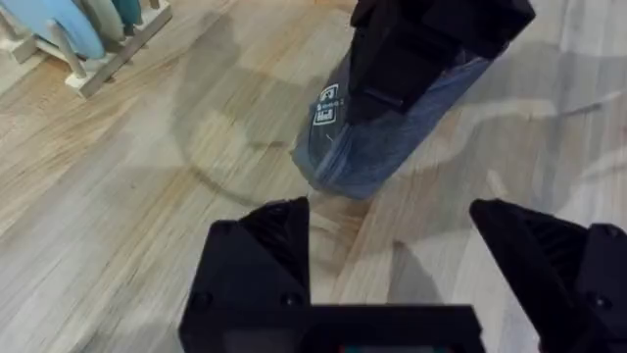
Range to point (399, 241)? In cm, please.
30.6 centimeters
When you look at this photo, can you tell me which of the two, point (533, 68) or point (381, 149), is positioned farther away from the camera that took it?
Point (533, 68)
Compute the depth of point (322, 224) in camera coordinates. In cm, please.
30.1 centimeters
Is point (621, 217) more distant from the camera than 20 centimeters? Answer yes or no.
Yes
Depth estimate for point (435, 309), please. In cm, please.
9.4 centimeters
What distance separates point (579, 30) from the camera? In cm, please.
48.4 centimeters
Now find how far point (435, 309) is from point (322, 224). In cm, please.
20.8 centimeters
